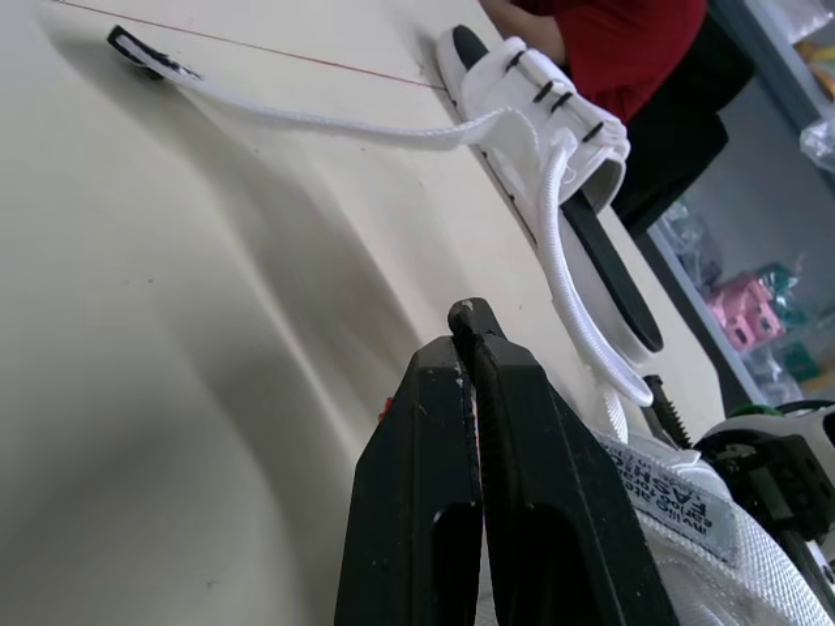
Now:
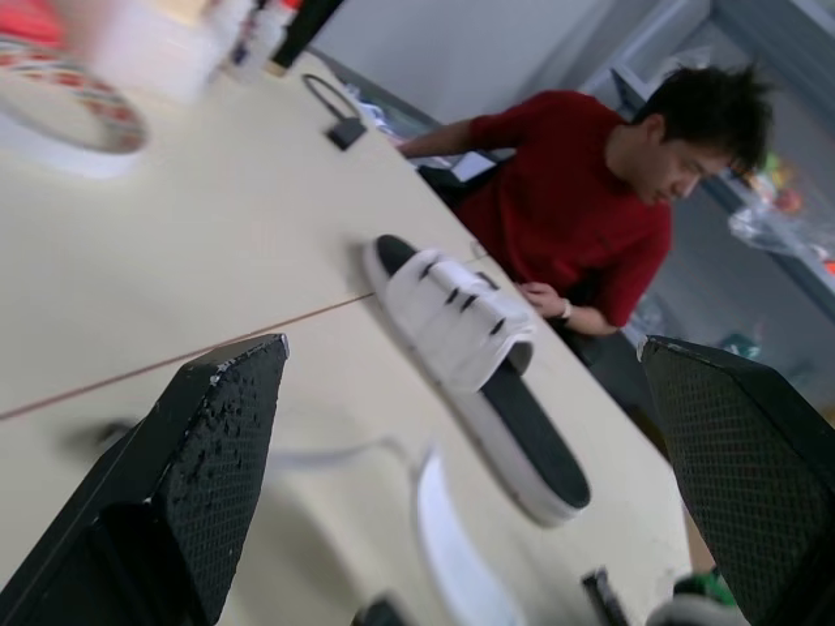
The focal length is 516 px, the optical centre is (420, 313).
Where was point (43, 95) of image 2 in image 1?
out of view
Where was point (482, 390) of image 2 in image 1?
[562, 207]
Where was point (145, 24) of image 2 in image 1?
out of view
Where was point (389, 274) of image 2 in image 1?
[466, 67]
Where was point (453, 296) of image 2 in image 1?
[544, 92]
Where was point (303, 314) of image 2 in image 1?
[374, 69]
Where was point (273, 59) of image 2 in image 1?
out of view
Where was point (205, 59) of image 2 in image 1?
out of view
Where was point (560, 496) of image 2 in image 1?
[639, 336]
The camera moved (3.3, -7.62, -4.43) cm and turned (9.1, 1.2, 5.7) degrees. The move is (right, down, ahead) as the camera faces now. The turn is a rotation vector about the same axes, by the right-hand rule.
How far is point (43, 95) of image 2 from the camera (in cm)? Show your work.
In image 1: out of view, so can't triangulate
Depth ≈ 25.9 cm
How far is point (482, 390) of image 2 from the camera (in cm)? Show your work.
In image 1: (562, 207)
Lens distortion: small
Without the rotation = (562, 207) rotated by (-9.1, -1.2, -5.7) degrees = (541, 278)
Shift in y = 278 - 390 = -112 px
Pixels from centre = 278 - 313 = -35 px
Depth = (focal length × move down - pixels from centre × move ahead) / shift = (516 × (-7.62) - (-35) × (-4.43)) / (-112) = (-3931.92 - 155.05) / (-112) = -4086.97 / (-112) = 36.5 cm
